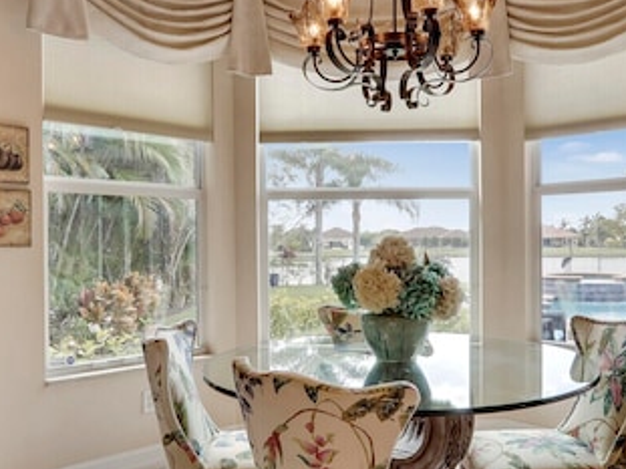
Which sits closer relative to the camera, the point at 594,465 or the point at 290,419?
the point at 290,419

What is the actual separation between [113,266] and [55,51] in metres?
1.06

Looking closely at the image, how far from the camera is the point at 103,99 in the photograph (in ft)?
10.1

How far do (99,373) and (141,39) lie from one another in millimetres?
1628

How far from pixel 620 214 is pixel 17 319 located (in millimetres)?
2950

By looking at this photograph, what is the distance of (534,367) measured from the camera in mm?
2083

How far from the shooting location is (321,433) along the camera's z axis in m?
1.30

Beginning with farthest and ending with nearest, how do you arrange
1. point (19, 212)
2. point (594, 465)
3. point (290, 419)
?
point (19, 212)
point (594, 465)
point (290, 419)

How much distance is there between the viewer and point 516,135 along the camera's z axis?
10.9ft

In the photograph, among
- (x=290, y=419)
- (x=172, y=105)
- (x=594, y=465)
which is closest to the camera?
(x=290, y=419)

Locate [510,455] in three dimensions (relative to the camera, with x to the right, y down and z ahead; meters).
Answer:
(0.66, 0.73, 1.98)

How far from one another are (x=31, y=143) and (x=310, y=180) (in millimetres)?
1446

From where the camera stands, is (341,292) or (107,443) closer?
(341,292)

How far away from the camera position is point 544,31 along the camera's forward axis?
9.84 ft

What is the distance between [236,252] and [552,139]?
6.15 feet

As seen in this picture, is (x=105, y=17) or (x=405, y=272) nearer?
(x=405, y=272)

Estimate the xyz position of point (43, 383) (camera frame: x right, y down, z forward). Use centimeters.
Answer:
(-120, 67, 289)

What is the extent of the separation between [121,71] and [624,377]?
8.68 feet

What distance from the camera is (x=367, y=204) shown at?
3.54 m

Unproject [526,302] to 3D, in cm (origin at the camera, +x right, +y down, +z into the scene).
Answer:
(119, 38, 329)

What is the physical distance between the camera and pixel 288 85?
3.50m

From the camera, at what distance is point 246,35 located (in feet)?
10.5

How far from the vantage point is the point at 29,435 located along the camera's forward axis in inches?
112
